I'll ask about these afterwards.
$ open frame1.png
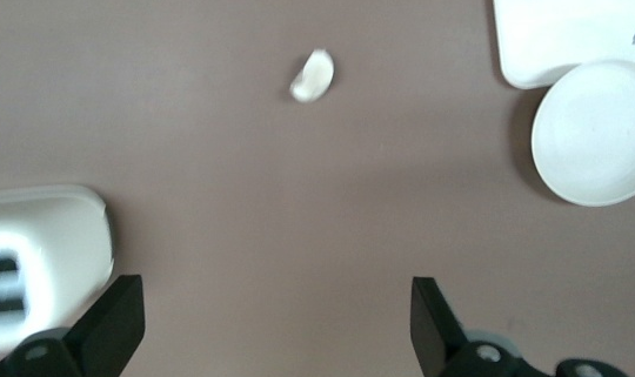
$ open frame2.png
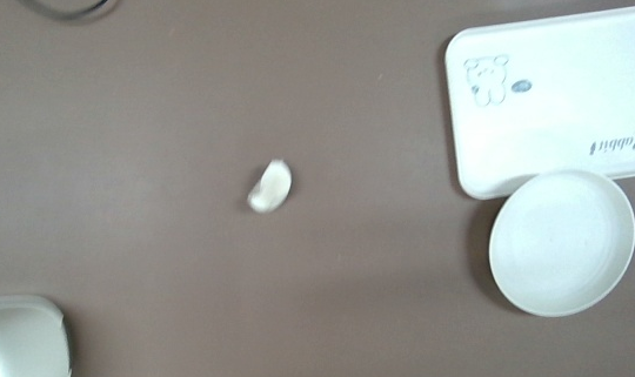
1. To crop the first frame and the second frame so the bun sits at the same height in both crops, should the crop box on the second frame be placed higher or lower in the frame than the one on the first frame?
lower
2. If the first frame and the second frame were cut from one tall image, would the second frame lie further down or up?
up
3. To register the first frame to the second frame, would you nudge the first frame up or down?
down
